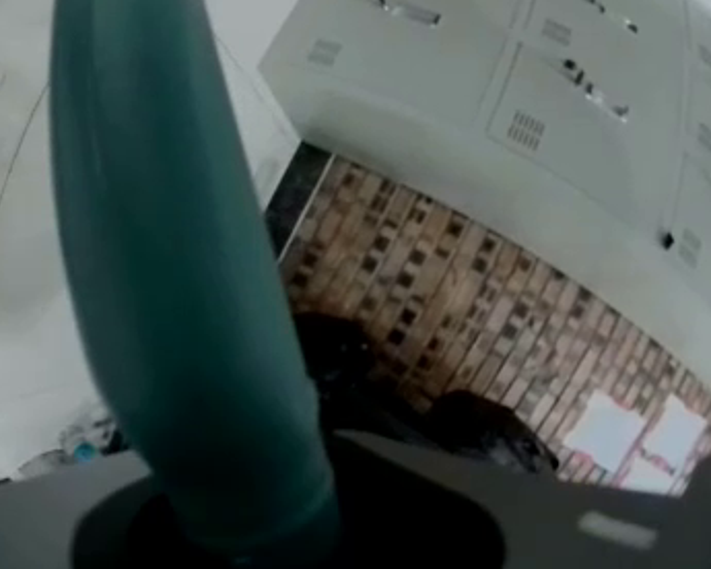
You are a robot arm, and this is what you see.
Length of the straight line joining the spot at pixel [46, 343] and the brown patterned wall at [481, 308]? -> 105.3 cm
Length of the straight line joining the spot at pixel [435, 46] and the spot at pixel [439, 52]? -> 1.7 cm
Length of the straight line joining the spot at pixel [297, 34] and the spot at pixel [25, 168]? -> 58.0 cm
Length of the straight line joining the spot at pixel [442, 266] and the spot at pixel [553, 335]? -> 39.3 cm
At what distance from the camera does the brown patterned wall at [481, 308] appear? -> 91.0 cm
